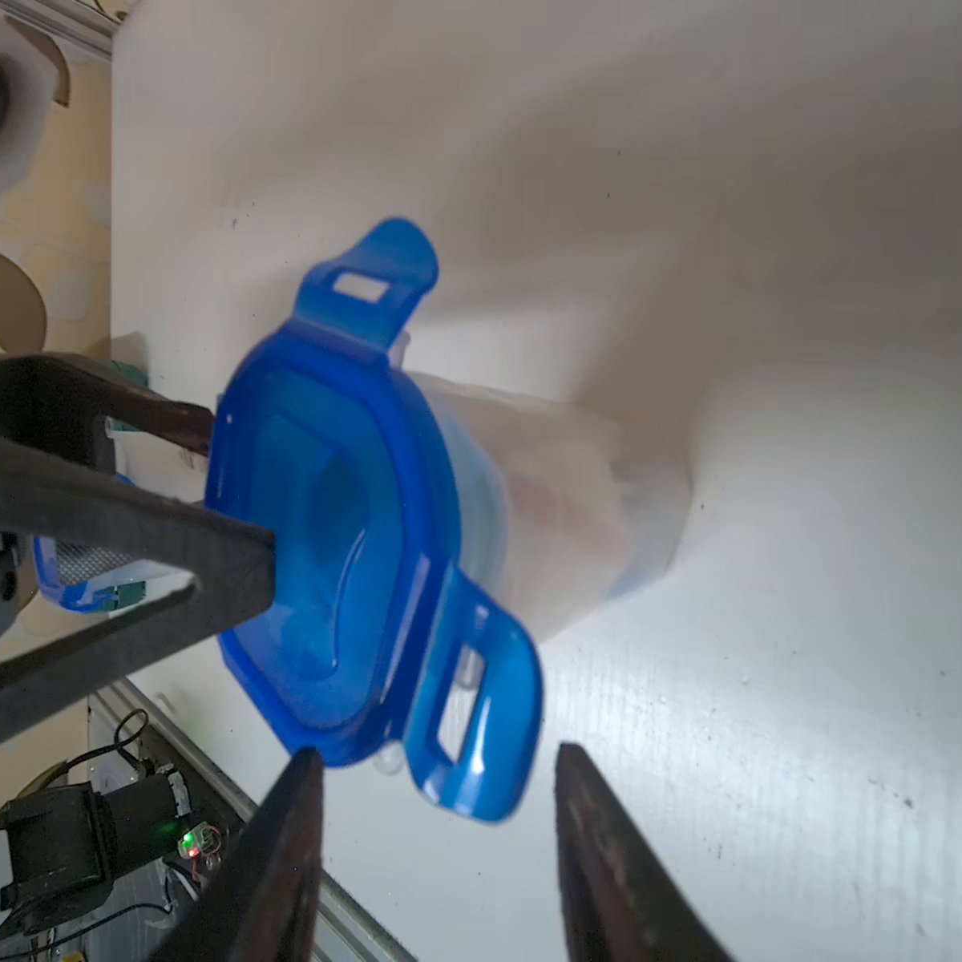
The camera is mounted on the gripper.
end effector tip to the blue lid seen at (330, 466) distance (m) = 0.060
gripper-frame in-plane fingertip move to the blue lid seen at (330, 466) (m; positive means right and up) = -0.022, 0.037
